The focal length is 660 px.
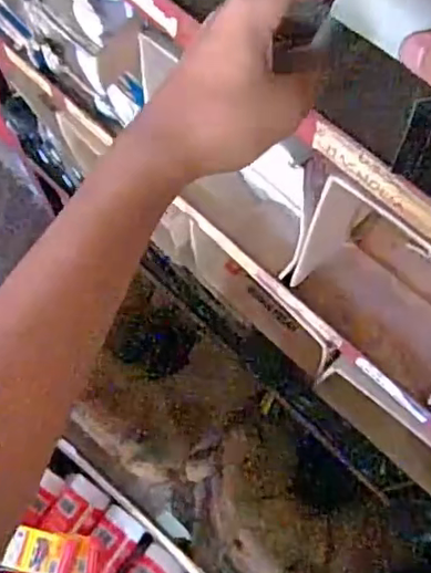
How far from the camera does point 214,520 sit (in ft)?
3.987

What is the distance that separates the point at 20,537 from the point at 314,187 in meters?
0.453

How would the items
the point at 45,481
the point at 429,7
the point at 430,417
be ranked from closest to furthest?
the point at 429,7
the point at 430,417
the point at 45,481

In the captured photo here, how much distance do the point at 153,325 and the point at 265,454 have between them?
0.286 meters

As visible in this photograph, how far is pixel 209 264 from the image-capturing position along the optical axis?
895 millimetres

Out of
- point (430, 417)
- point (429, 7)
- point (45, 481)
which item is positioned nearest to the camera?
point (429, 7)

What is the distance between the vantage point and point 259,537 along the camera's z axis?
3.787 ft

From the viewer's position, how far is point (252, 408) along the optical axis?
111.5 cm

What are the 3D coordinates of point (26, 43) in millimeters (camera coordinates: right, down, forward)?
(-224, -288, 773)

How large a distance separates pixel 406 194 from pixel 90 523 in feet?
1.703

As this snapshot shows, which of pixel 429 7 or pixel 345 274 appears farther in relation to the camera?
pixel 345 274

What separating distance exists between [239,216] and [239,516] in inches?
25.32

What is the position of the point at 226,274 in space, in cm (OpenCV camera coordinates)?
(1.5, -1.6, 89.9)

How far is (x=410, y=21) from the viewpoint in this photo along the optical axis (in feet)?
1.098

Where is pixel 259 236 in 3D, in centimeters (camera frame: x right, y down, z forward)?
(4.8, -5.6, 72.8)

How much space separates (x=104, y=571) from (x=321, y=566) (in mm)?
504

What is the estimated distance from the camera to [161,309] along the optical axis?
112.6 cm

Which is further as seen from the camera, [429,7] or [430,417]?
[430,417]

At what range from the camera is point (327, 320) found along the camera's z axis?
0.702m

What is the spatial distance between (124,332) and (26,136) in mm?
367

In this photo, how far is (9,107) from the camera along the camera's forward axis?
1049mm

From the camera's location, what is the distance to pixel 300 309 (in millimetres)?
700
